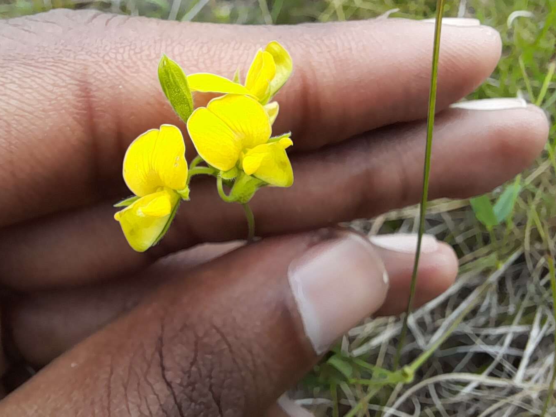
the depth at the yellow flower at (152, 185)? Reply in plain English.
Around 11.7 centimeters.
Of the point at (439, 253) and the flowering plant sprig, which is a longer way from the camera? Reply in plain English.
The point at (439, 253) is the farther one.
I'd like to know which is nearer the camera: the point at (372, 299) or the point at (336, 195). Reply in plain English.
The point at (372, 299).
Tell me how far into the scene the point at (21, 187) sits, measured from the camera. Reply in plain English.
Around 14.9 centimeters.
